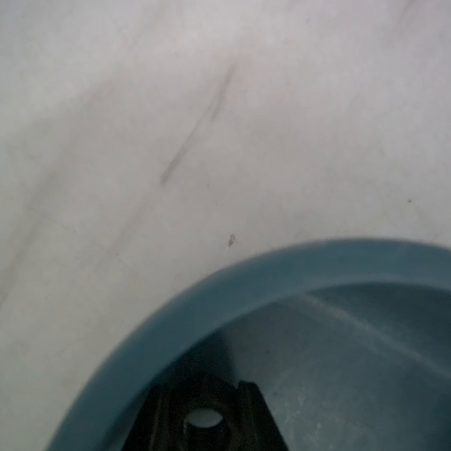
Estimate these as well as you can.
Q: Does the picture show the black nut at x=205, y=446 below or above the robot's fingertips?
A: Below
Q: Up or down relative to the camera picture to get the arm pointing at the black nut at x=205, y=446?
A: Down
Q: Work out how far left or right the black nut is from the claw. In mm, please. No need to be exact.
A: Right by 2mm
